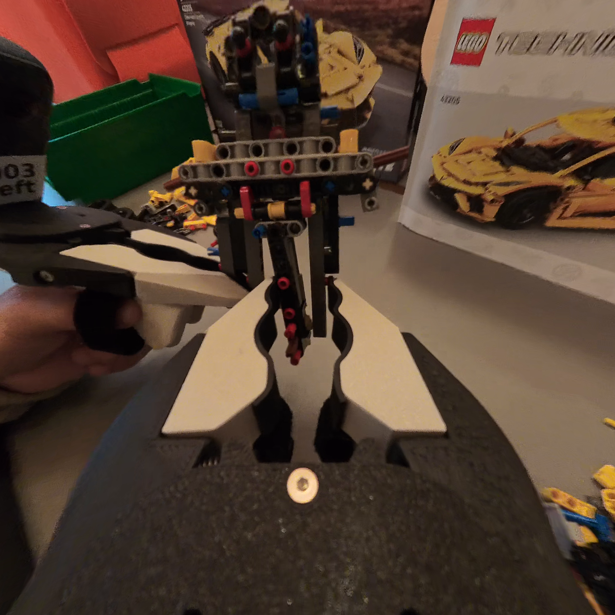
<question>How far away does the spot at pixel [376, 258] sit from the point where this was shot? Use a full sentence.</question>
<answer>The image puts the spot at pixel [376, 258] at a depth of 11.8 inches.</answer>
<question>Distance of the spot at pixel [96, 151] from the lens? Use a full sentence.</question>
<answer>Seen from the camera, the spot at pixel [96, 151] lies at a depth of 15.7 inches.</answer>
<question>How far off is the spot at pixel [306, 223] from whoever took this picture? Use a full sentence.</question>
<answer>Along the camera's viewing axis, the spot at pixel [306, 223] is 5.1 inches out.</answer>
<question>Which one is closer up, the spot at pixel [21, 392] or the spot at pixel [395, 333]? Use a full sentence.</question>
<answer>Depth-wise, of the spot at pixel [21, 392] and the spot at pixel [395, 333], the nearer is the spot at pixel [395, 333].</answer>
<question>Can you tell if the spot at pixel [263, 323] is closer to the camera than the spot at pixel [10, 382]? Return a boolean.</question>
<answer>true</answer>
